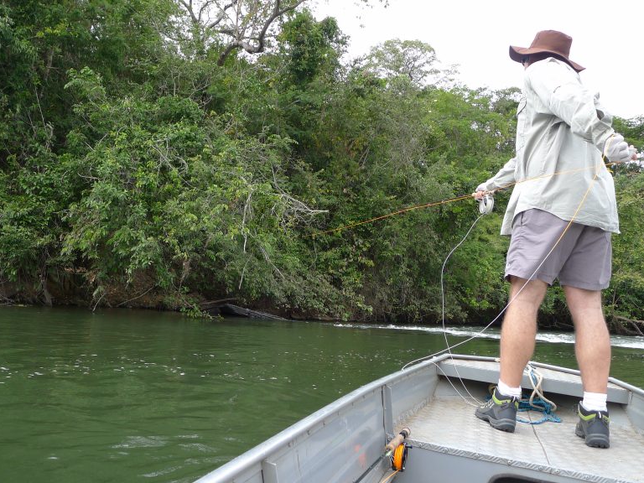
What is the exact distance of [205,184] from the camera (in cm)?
1091

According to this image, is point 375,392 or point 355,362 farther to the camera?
point 355,362

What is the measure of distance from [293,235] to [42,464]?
1151 cm

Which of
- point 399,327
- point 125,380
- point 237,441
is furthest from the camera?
point 399,327

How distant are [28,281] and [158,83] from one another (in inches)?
219

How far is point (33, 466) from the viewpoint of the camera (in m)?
2.83

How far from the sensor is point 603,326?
262cm

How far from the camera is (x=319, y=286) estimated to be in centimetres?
1449

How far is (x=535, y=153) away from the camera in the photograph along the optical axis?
9.09 feet

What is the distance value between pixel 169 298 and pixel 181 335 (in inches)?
160

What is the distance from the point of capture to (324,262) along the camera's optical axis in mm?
15651

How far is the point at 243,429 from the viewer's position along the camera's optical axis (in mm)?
3766

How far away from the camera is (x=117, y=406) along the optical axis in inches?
161

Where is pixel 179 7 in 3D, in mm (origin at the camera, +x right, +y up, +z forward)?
(-3804, 6268, 15005)

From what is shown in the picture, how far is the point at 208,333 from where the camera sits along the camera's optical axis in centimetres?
916

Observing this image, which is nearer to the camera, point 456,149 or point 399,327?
point 399,327

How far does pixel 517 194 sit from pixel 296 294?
36.0 ft

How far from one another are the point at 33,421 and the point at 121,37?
11.6 metres

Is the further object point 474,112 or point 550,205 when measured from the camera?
point 474,112

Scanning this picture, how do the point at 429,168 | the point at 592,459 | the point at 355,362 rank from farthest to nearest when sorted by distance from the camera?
the point at 429,168, the point at 355,362, the point at 592,459

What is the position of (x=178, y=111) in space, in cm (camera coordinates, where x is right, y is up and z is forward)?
(-321, 291, 1252)

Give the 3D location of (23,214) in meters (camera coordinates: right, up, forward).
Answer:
(-5.97, 0.55, 11.08)

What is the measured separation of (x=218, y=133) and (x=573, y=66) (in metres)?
10.3
